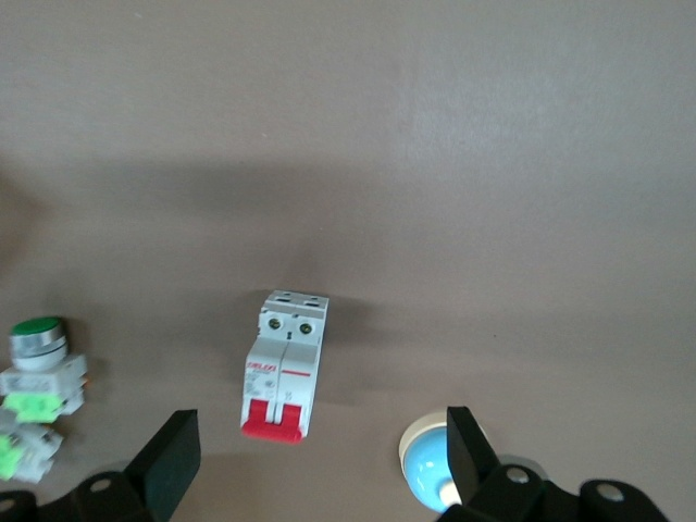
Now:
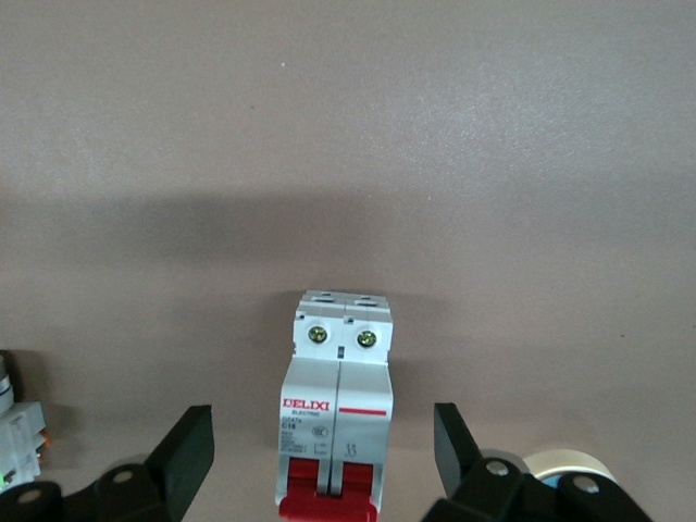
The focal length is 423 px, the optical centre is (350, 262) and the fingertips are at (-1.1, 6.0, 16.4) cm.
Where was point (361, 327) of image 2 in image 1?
[303, 321]
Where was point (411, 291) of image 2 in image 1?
[347, 295]
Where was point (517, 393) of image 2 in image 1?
[419, 370]
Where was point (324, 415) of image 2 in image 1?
[272, 374]
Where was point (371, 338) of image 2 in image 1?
[308, 328]
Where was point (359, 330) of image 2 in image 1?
[301, 322]
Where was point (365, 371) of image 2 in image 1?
[303, 348]
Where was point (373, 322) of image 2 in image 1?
[311, 318]
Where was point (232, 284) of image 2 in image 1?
[222, 282]
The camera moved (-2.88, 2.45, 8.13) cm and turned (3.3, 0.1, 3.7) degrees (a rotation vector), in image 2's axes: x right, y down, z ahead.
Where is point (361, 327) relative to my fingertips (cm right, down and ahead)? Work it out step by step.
In image 1: (303, 321)
Lens distortion: small
With the camera's turn undone = (303, 321) rotated by (-3.3, -0.1, -3.7) degrees = (307, 349)
Parallax in x = 307 - 361 = -54 px
Pixels from centre = 307 - 350 = -43 px
Depth = (focal length · move right - pixels from centre · move ahead) / parallax = (423 · (-2.88) - (-43) · 8.13) / (-54) = (-1218.24 - (-349.59)) / (-54) = -868.65 / (-54) = 16.1 cm
Right of the camera = (x - centre x) · depth / focal length = (361 - 350) · 16.1 / 423 = 0.4 cm
Down from the camera = (y - centre y) · depth / focal length = (327 - 262) · 16.1 / 423 = 2.5 cm
Offset = (right, down, depth) - fingertips = (0.4, 2.5, 16.1) - (-1.1, 6.0, 16.4) = (1.5, -3.5, -0.3) cm
Would the fingertips close on that exact spot? no
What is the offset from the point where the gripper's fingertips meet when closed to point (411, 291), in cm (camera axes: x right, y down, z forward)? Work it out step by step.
In image 1: (347, 295)
Lens distortion: small
With the camera's turn undone = (347, 295) rotated by (-3.3, -0.1, -3.7) degrees = (349, 320)
Parallax in x = 349 - 411 = -62 px
Pixels from centre = 349 - 350 = -1 px
Depth = (focal length · move right - pixels from centre · move ahead) / parallax = (423 · (-2.88) - (-1) · 8.13) / (-62) = (-1218.24 - (-8.13)) / (-62) = -1210.11 / (-62) = 19.5 cm
Right of the camera = (x - centre x) · depth / focal length = (411 - 350) · 19.5 / 423 = 2.8 cm
Down from the camera = (y - centre y) · depth / focal length = (291 - 262) · 19.5 / 423 = 1.3 cm
Offset = (right, down, depth) - fingertips = (2.8, 1.3, 19.5) - (-1.1, 6.0, 16.4) = (3.9, -4.7, 3.1) cm
Would the fingertips close on that exact spot? no
